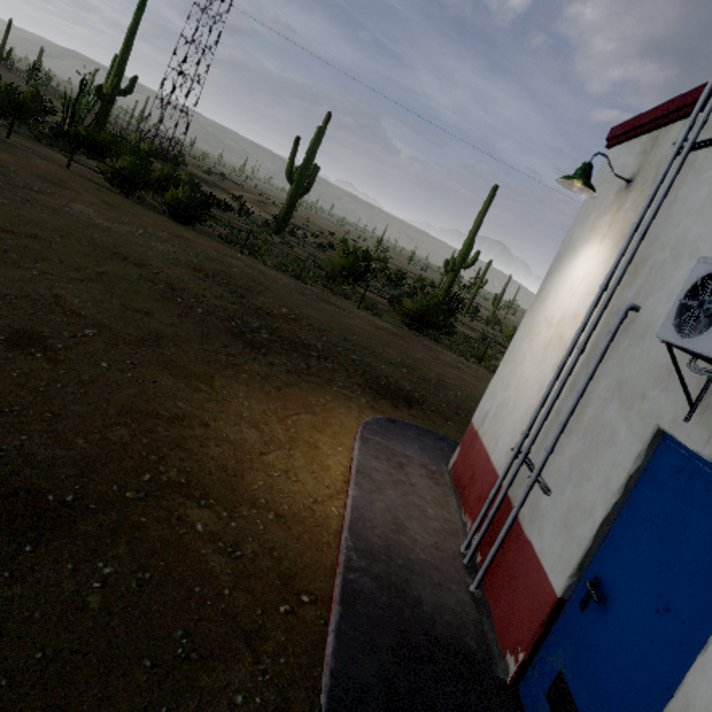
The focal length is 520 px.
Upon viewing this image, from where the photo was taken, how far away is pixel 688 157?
4292mm

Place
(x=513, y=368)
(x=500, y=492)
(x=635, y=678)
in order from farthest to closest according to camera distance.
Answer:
(x=513, y=368)
(x=500, y=492)
(x=635, y=678)

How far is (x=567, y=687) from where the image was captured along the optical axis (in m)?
3.31

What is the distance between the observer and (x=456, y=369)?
15552mm

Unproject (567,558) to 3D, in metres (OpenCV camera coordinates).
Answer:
(1.55, 1.46, 3.72)

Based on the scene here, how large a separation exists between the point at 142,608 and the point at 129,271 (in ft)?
25.3

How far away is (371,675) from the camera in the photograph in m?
3.42

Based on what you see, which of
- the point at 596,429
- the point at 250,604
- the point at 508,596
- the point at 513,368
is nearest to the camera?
the point at 250,604

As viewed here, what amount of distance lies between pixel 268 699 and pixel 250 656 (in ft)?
0.97

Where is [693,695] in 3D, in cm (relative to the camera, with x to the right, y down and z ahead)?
(157, 157, 236)

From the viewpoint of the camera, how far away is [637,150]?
543 cm

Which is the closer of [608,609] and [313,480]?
[608,609]

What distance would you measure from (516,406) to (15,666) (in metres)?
4.75

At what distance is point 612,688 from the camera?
294 cm

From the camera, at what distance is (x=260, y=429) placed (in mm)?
6067

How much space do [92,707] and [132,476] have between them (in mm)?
1902

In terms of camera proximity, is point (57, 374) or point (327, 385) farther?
point (327, 385)

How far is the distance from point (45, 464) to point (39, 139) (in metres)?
26.0

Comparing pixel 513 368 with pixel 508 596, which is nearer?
pixel 508 596

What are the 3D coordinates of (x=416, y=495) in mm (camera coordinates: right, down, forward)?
(731, 1623, 6110)

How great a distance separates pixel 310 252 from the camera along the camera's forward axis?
38599 millimetres

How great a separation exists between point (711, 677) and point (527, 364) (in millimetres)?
3955

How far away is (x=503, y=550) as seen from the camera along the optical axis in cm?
473
